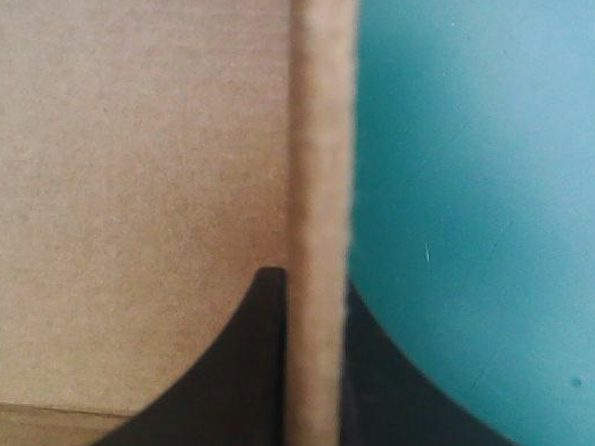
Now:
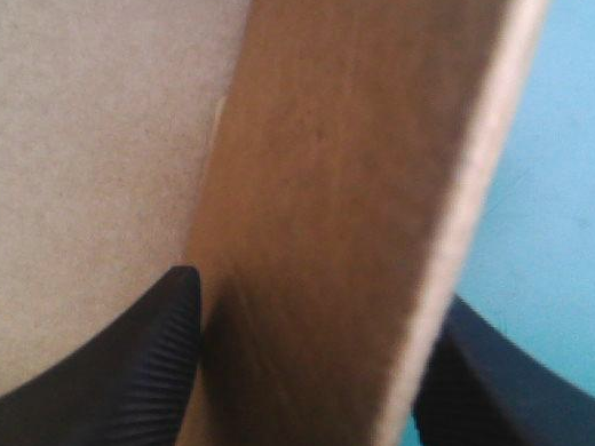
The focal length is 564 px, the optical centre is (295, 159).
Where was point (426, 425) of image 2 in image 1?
on the gripper
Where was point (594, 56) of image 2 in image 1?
[481, 75]
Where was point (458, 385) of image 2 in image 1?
on the gripper
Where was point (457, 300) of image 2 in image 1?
on the gripper
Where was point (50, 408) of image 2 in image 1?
on the gripper
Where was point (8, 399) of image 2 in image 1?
on the gripper
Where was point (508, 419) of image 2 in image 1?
on the gripper
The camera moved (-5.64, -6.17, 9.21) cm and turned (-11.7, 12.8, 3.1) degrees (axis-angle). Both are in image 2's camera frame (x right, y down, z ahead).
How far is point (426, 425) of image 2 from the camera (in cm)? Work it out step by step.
Match in image 1: it moves with the camera, so can't triangulate
Depth ≈ 10.3 cm
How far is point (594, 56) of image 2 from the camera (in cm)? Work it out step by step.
Match in image 1: (481, 75)
Lens distortion: small
Corrected for the turn = (481, 75) rotated by (11.7, -12.8, -3.1) degrees = (347, -48)
Shift in x = 347 − 594 = -247 px
Pixels from centre = 347 − 295 = 52 px
Depth = (focal length × move right − pixels from centre × move ahead) ÷ shift = (564 × (-5.64) − 52 × 9.21) ÷ (-247) = (-3180.96 − 478.92) ÷ (-247) = -3659.88 ÷ (-247) = 14.8 cm
